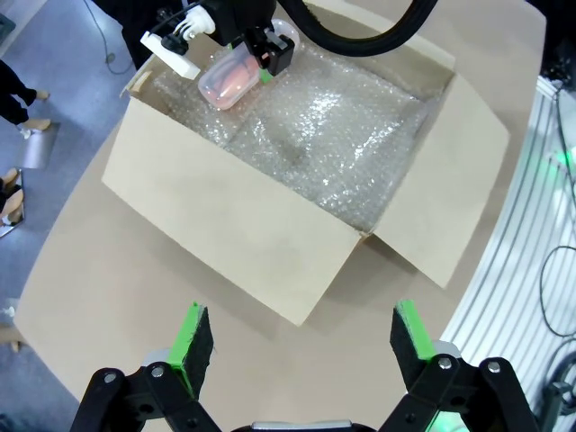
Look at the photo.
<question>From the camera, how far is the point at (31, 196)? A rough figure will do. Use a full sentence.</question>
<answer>The distance between the lens and the point at (31, 196) is 151 cm.</answer>
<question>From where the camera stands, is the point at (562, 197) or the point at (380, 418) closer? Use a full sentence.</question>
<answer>Weighing the point at (562, 197) against the point at (380, 418) for camera distance, the nearer is the point at (380, 418).</answer>
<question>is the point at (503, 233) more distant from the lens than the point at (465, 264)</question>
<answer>Yes</answer>
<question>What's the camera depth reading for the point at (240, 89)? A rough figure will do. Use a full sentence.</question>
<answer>The distance between the camera and the point at (240, 89) comes out to 44 cm.</answer>
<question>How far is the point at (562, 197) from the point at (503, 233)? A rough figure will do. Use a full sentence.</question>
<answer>The direct distance between the point at (562, 197) and the point at (503, 233) works out to 22 cm.</answer>
